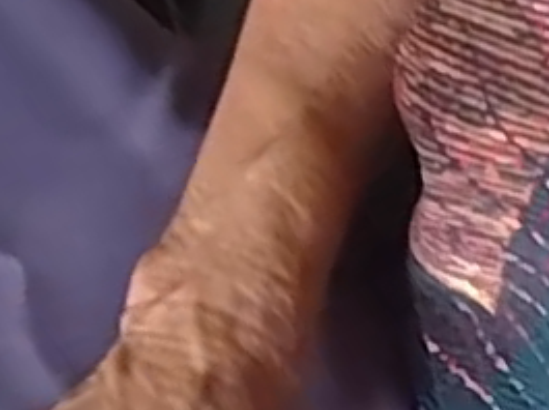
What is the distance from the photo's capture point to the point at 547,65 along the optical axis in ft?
0.717

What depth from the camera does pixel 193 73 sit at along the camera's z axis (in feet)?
1.308

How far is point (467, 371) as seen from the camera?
300 millimetres

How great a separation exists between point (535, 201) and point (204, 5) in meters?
0.572

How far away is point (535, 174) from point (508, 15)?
0.031 meters

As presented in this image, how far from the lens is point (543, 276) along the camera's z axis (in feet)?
0.813

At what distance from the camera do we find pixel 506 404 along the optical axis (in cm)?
29.2

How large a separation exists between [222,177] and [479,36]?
0.089 meters

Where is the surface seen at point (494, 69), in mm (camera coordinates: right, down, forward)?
(42, -26, 234)

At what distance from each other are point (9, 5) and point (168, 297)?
0.456ft

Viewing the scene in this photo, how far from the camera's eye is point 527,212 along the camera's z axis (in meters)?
0.234

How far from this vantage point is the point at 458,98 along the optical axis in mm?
244

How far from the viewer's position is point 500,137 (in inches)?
9.09

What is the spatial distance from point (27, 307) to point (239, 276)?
92 millimetres

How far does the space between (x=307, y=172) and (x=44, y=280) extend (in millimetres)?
100

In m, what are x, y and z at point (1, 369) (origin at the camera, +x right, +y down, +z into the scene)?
(-0.079, 0.047, 0.343)

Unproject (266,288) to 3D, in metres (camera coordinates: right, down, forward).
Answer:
(-0.002, 0.020, 0.286)

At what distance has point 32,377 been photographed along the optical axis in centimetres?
34.3
